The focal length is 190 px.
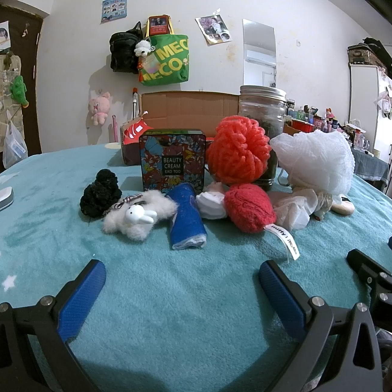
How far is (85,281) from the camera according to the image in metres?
0.074

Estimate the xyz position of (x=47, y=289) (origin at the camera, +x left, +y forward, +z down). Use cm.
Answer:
(9.3, 7.7, 5.8)

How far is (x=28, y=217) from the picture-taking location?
0.141 m

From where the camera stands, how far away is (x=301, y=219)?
133mm

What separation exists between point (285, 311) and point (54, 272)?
0.462 feet

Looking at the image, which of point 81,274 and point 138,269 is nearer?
point 81,274

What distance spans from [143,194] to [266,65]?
4.833 m

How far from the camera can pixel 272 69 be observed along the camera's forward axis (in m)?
3.445

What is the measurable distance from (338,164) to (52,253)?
0.821 ft

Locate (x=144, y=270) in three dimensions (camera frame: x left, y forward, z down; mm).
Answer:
(32, 105, 46)

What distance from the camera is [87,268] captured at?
3.32 inches

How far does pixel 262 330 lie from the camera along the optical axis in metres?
0.071

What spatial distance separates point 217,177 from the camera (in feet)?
0.583

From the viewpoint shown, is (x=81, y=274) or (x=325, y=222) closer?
(x=81, y=274)

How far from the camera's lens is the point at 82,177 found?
0.786 ft

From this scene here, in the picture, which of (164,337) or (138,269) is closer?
(164,337)

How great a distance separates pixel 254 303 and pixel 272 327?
1.8 cm
